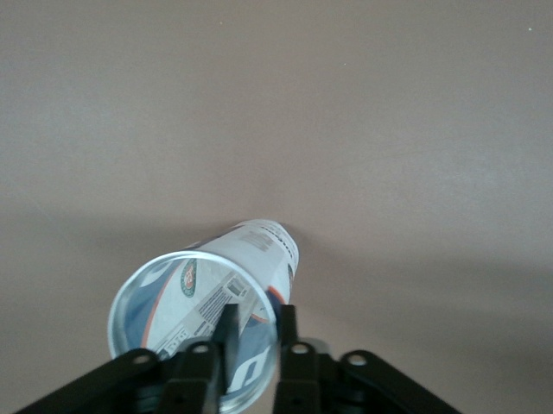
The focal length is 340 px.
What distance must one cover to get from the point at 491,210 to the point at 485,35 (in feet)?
0.582

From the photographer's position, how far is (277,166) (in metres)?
0.346

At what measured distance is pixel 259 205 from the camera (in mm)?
348

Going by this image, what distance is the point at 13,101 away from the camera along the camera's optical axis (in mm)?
348

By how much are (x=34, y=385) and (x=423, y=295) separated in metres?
0.429

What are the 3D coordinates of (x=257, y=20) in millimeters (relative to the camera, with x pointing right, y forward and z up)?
(-23, 340, 195)

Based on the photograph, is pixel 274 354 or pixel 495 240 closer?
pixel 274 354

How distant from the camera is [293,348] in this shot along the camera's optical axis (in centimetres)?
12.0

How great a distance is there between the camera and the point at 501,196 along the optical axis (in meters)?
0.343

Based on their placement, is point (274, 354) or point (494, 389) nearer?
point (274, 354)

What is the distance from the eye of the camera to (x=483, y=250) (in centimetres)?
34.5

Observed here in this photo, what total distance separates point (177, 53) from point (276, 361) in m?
0.319

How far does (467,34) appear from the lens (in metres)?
0.337

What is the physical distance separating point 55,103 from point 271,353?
1.158ft

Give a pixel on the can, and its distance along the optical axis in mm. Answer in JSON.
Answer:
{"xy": [259, 246], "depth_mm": 199}

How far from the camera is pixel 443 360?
13.79 inches

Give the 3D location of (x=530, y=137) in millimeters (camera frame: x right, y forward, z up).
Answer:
(258, 340, 75)
